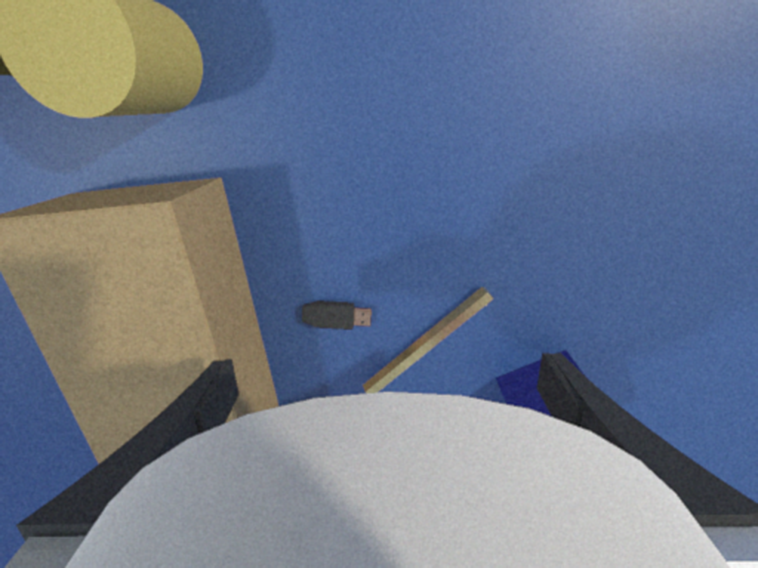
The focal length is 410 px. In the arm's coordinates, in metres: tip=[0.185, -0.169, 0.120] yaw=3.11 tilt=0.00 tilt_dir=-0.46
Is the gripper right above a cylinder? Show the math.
Cylinder: pixel (101, 55)
Where the gripper would land: (385, 288)
Error right in the image: about -0.067 m
Error up in the image: about 0.081 m
Image right, in the arm's axes = (cos(yaw), sin(yaw)) = (cos(3.11), sin(3.11)) = (-1.000, 0.032)
Image up, in the arm's axes = (-sin(yaw), cos(yaw)) = (-0.032, -1.000)
Move = error right * image right + error up * image up = -0.067 * (-1.000, 0.032) + 0.081 * (-0.032, -1.000) = (0.064, -0.083) m
New position = tip + move = (0.185, -0.169) + (0.064, -0.083) = (0.249, -0.252) m
Length of the move = sqrt(0.064^2 + (-0.083)^2) = 0.105 m
Lined up (within 0.02 m)? 0.105 >= 0.02, so no
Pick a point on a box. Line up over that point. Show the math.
Box: pixel (135, 301)
Where the gripper would land: (385, 288)
Error right in the image: about -0.076 m
Error up in the image: about 0.016 m, ignoring height (the point only appears below the landing spot because of the viewpoint)
Image right, in the arm's axes = (cos(yaw), sin(yaw)) = (cos(3.11), sin(3.11)) = (-1.000, 0.032)
Image up, in the arm's axes = (-sin(yaw), cos(yaw)) = (-0.032, -1.000)
Move = error right * image right + error up * image up = -0.076 * (-1.000, 0.032) + 0.016 * (-0.032, -1.000) = (0.075, -0.018) m
New position = tip + move = (0.185, -0.169) + (0.075, -0.018) = (0.260, -0.187) m
Length of the move = sqrt(0.075^2 + (-0.018)^2) = 0.077 m
Already lined up (within 0.02 m)? 0.077 >= 0.02, so no
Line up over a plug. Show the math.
Plug: pixel (335, 315)
Where the gripper would land: (385, 288)
Error right in the image: about -0.021 m
Error up in the image: about -0.010 m
Image right, in the arm's axes = (cos(yaw), sin(yaw)) = (cos(3.11), sin(3.11)) = (-1.000, 0.032)
Image up, in the arm's axes = (-sin(yaw), cos(yaw)) = (-0.032, -1.000)
Move = error right * image right + error up * image up = -0.021 * (-1.000, 0.032) + (-0.010) * (-0.032, -1.000) = (0.021, 0.009) m
New position = tip + move = (0.185, -0.169) + (0.021, 0.009) = (0.206, -0.160) m
Length of the move = sqrt(0.021^2 + 0.009^2) = 0.023 m
Already lined up (within 0.02 m)? 0.023 >= 0.02, so no
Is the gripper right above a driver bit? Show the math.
Driver bit: pixel (428, 340)
Where the gripper would land: (385, 288)
Error right in the image: about 0.018 m
Error up in the image: about -0.021 m
Image right, in the arm's axes = (cos(yaw), sin(yaw)) = (cos(3.11), sin(3.11)) = (-1.000, 0.032)
Image up, in the arm's axes = (-sin(yaw), cos(yaw)) = (-0.032, -1.000)
Move = error right * image right + error up * image up = 0.018 * (-1.000, 0.032) + (-0.021) * (-0.032, -1.000) = (-0.017, 0.022) m
New position = tip + move = (0.185, -0.169) + (-0.017, 0.022) = (0.168, -0.147) m
Length of the move = sqrt((-0.017)^2 + 0.022^2) = 0.028 m
Lined up (within 0.02 m)? 0.028 >= 0.02, so no
